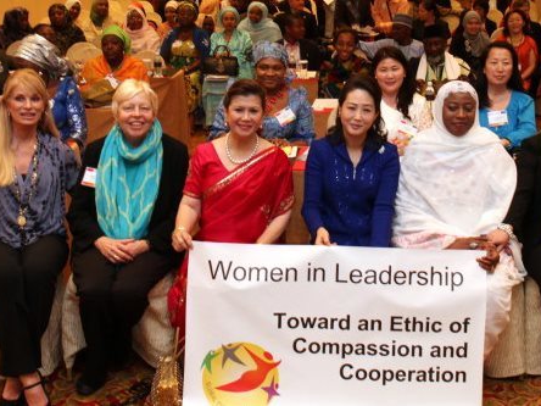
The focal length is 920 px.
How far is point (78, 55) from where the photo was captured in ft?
28.4

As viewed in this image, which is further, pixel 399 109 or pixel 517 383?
pixel 399 109

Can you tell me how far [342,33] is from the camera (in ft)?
24.5

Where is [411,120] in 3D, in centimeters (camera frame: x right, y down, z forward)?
(80, -47, 517)

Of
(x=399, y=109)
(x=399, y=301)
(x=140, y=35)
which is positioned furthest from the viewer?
(x=140, y=35)

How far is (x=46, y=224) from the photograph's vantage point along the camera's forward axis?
12.7ft

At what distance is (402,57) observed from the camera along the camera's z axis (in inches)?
202

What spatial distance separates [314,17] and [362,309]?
7547mm

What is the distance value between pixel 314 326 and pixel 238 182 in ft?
2.28

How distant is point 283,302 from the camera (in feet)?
11.4

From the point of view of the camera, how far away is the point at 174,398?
344 centimetres

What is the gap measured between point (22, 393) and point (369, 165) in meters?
1.69

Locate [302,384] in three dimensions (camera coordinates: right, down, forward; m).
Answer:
(0.12, 0.69, 3.49)

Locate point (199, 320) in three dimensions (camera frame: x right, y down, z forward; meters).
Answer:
(-0.27, 0.44, 3.50)

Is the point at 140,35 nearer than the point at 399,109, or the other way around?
the point at 399,109

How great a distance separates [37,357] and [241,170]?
1098 millimetres

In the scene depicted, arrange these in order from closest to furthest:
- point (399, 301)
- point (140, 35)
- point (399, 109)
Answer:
point (399, 301) → point (399, 109) → point (140, 35)

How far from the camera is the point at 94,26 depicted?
440 inches

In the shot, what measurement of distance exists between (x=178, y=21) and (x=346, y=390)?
595cm

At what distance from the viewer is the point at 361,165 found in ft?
12.6

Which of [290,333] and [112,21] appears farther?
[112,21]

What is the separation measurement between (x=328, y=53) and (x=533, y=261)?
19.2ft

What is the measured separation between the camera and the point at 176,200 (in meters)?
3.96
